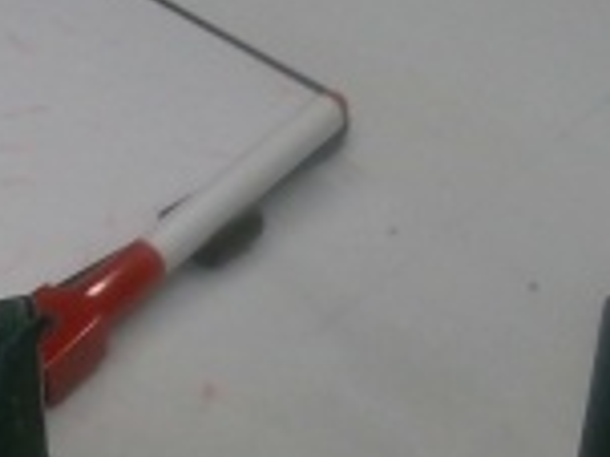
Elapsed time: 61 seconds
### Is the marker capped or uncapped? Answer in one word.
Capped

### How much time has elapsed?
The elapsed time is 61 seconds.

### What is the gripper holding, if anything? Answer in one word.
Nothing

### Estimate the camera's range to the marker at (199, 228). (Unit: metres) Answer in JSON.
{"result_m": 0.196}

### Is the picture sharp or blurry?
The picture is rather blurry, with soft edges and little fine detail.

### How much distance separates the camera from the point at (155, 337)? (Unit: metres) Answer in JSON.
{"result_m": 0.180}

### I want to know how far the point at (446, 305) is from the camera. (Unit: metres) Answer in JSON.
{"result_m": 0.210}

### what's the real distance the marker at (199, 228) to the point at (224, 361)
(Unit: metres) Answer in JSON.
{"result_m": 0.033}

